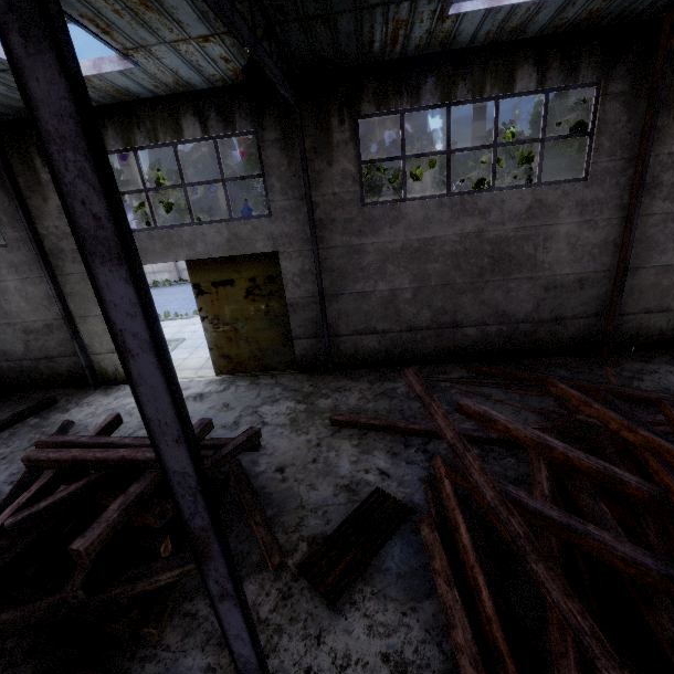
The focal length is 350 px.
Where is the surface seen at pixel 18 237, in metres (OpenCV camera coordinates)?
(-9.28, -2.92, 10.17)

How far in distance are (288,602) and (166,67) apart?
10.0 meters

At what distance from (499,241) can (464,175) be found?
721 inches

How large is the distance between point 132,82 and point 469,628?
11.4 meters

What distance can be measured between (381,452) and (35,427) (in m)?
9.86

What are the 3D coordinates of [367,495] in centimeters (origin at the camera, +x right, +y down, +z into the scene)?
(56, 293, 660)

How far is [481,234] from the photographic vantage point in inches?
367

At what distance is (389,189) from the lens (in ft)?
96.7

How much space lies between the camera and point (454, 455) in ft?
16.3

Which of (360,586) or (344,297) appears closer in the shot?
(360,586)

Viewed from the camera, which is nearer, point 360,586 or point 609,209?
point 360,586

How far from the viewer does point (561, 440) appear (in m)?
6.49

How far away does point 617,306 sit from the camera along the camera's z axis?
9581mm

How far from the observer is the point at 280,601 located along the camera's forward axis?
5061mm

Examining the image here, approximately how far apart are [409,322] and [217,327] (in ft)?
19.5

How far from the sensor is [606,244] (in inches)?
363

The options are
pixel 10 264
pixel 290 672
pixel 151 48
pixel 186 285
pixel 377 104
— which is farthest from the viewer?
pixel 186 285

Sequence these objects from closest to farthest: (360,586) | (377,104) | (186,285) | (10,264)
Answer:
(360,586) < (377,104) < (10,264) < (186,285)

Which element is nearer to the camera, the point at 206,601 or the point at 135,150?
the point at 206,601

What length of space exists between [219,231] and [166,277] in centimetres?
2114

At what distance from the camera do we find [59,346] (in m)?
11.5

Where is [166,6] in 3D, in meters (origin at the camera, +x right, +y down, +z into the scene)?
(-2.67, -5.16, 5.41)

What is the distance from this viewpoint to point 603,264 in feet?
30.9
